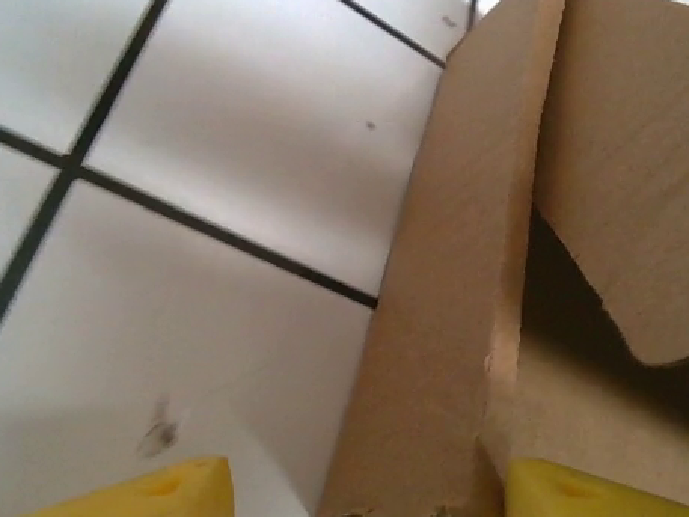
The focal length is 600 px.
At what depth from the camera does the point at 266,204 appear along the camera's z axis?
0.500 ft

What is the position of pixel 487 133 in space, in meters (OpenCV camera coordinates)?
(0.036, -0.032, 0.151)

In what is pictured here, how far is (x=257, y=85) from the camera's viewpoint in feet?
0.542

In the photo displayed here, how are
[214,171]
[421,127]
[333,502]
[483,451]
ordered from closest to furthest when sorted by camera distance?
[483,451] → [333,502] → [214,171] → [421,127]

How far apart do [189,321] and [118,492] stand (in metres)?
0.055

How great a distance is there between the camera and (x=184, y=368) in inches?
4.99

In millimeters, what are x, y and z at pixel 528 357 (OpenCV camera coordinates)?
(55, 30, 176)

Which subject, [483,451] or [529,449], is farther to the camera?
[529,449]

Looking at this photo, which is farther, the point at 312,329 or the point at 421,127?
the point at 421,127

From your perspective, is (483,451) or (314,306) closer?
(483,451)

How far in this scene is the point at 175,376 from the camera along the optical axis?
125 mm

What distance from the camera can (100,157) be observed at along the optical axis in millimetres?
134

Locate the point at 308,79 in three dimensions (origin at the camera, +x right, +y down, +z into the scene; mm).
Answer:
(-11, -53, 176)

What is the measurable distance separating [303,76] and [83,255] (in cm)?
8.5

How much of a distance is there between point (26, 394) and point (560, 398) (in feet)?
0.464

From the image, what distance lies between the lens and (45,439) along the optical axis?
109 millimetres

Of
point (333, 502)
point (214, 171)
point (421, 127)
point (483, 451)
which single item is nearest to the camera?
point (483, 451)

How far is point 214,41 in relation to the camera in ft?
0.536

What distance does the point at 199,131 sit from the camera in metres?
0.150

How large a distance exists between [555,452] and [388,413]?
0.230 feet

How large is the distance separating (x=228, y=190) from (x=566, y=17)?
10.3cm

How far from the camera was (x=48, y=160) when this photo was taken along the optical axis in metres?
0.128

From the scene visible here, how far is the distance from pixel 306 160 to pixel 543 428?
0.335 feet
